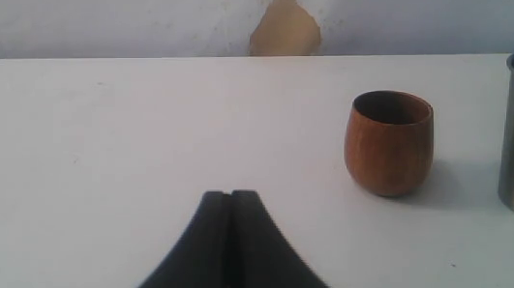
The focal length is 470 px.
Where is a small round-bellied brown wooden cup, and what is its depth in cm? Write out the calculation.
Position in the image: (390, 130)
Endpoints: (389, 91), (389, 195)
Size in the image = 195 − 91 = 104 px
Actual size ≈ 9.1 cm
Distance = focal length × actual size ÷ size in the image = 470 × 9.1 ÷ 104 = 41.1 cm
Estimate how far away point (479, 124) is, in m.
0.505
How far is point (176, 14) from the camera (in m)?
0.701
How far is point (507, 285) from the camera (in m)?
0.340
